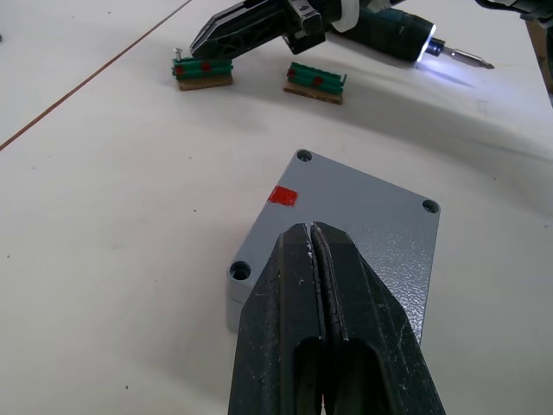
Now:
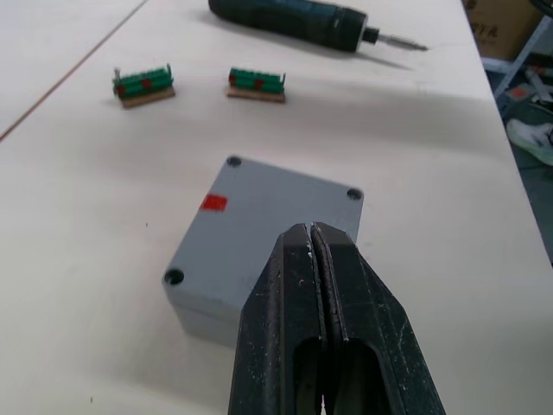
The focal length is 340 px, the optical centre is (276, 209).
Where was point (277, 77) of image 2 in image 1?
[338, 77]
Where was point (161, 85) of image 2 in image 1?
[220, 71]
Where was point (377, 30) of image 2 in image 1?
[442, 42]
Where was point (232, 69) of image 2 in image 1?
[293, 64]
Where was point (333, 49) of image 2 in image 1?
[394, 57]
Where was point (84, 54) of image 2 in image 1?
[144, 31]
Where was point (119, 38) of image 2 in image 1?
[180, 20]
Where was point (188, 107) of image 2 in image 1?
[245, 97]
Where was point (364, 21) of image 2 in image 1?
[430, 30]
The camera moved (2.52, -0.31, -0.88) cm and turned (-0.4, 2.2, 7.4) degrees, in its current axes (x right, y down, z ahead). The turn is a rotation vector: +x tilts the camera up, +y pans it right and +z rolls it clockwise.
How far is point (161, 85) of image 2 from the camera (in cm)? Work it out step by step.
In image 1: (220, 71)
Lens distortion: small
Without the rotation = (220, 71) rotated by (0.4, -2.2, -7.4) degrees = (189, 76)
Disparity in x = 189 - 161 = 28 px
Pixels from centre = 189 - 276 = -87 px
Depth = (focal length × move right - pixels from centre × move ahead) / disparity = (340 × 2.52 - (-87) × (-0.88)) / 28 = (856.8 - 76.56) / 28 = 780.24 / 28 = 27.9 cm
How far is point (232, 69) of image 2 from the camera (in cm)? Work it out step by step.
In image 1: (293, 64)
Lens distortion: small
Without the rotation = (293, 64) rotated by (0.4, -2.2, -7.4) degrees = (261, 61)
Disparity in x = 261 - 232 = 29 px
Pixels from centre = 261 - 276 = -15 px
Depth = (focal length × move right - pixels from centre × move ahead) / disparity = (340 × 2.52 - (-15) × (-0.88)) / 29 = (856.8 - 13.2) / 29 = 843.6 / 29 = 29.1 cm
